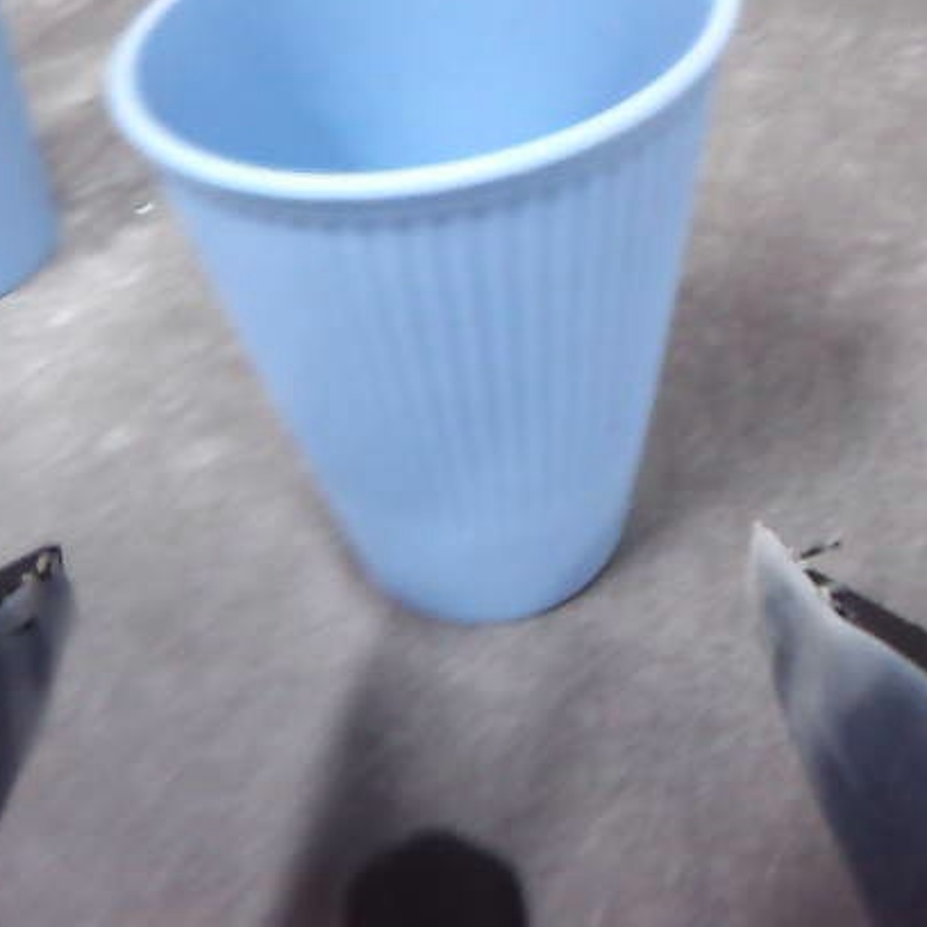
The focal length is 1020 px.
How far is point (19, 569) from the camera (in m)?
0.10
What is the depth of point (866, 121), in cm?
29.0
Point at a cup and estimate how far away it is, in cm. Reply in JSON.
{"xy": [414, 110], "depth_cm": 18.8}
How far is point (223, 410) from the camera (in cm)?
24.3
